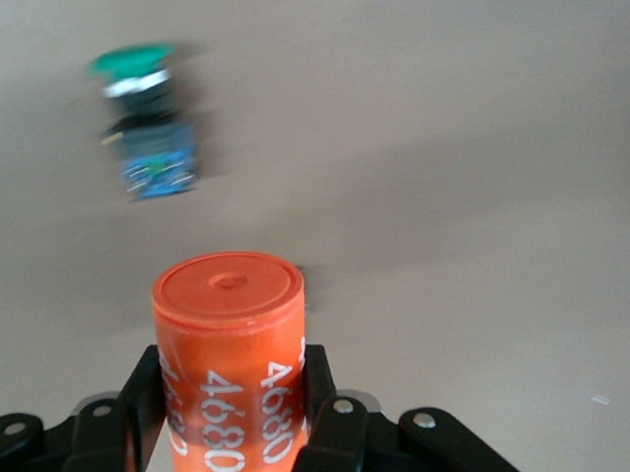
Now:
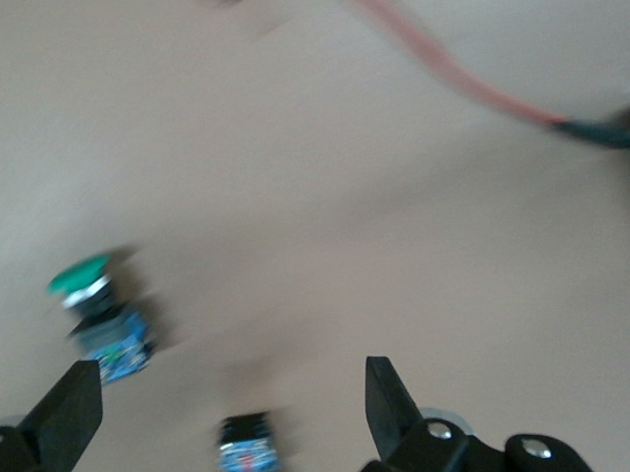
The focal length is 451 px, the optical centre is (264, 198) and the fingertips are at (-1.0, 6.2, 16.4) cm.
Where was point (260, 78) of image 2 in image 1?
out of view
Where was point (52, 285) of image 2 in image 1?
[99, 63]
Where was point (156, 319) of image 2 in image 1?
[208, 139]
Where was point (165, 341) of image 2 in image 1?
[214, 167]
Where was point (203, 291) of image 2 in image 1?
[273, 120]
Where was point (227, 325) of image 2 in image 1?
[290, 165]
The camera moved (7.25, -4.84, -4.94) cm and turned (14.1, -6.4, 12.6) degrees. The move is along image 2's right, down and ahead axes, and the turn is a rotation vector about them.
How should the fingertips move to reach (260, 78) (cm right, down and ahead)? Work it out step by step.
Same point in image 1: out of view, so can't triangulate
Depth ≈ 28.6 cm
Right of the camera = (x - centre x) · depth / focal length = (260 - 264) · 28.6 / 451 = -0.3 cm
Down from the camera = (y - centre y) · depth / focal length = (78 - 198) · 28.6 / 451 = -7.6 cm
Offset = (right, down, depth) - fingertips = (-0.3, -7.6, 28.6) - (-1.0, 6.2, 16.4) = (0.7, -13.8, 12.2) cm
Between the fingers? no
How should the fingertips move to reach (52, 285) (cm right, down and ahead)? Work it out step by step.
Same point in image 1: (99, 63)
Lens distortion: small
With the camera's turn undone = (99, 63) rotated by (-14.1, 6.4, -12.6) degrees = (146, 210)
Disparity in x = 146 - 52 = 94 px
Pixels from centre = 146 - 264 = -118 px
Depth = (focal length · move right - pixels from centre · move ahead) / disparity = (451 · 7.25 - (-118) · (-4.94)) / 94 = (3269.75 - 582.92) / 94 = 2686.83 / 94 = 28.6 cm
Right of the camera ≈ -13.6 cm
Down from the camera ≈ 5.6 cm
Offset = (right, down, depth) - fingertips = (-13.6, 5.6, 28.6) - (-1.0, 6.2, 16.4) = (-12.6, -0.6, 12.2) cm
Between the fingers? no
